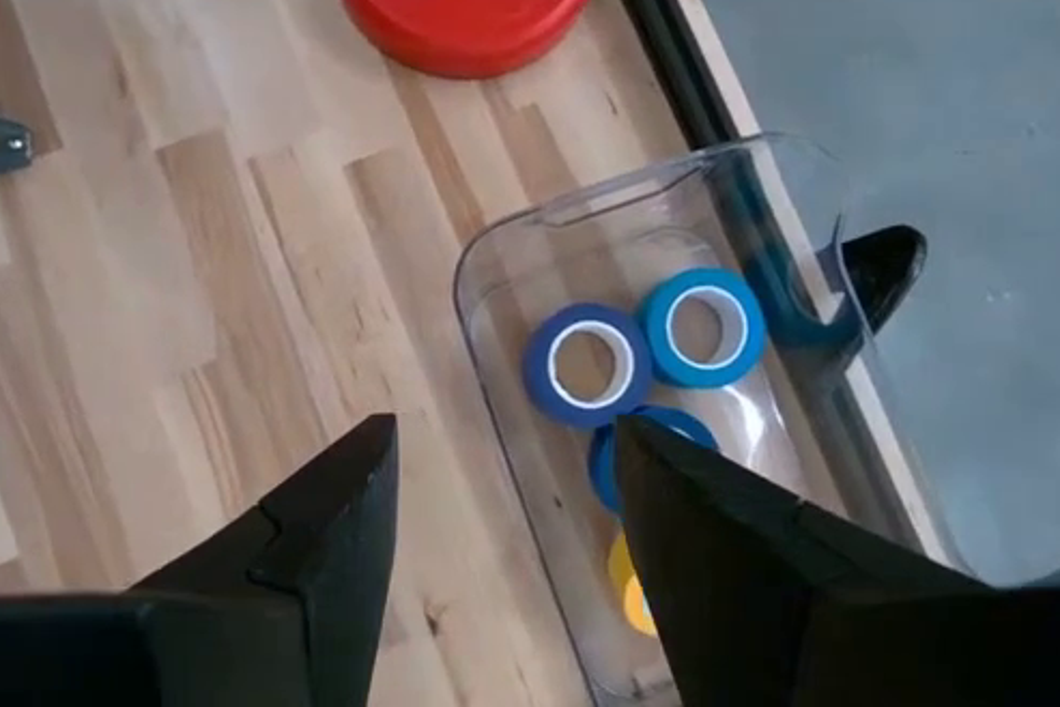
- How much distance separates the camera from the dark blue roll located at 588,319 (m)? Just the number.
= 0.347
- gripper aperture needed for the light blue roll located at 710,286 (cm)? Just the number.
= 6.1
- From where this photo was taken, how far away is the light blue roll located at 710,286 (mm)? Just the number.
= 353
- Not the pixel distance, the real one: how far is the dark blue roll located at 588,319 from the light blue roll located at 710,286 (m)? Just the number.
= 0.066
